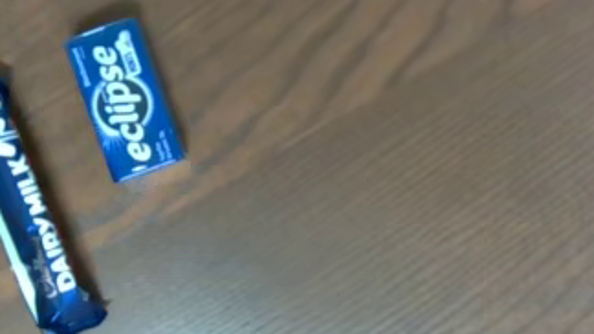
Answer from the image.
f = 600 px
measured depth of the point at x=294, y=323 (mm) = 329
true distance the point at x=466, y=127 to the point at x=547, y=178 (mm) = 53
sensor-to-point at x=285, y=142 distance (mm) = 328
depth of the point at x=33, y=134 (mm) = 316
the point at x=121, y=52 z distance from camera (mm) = 298
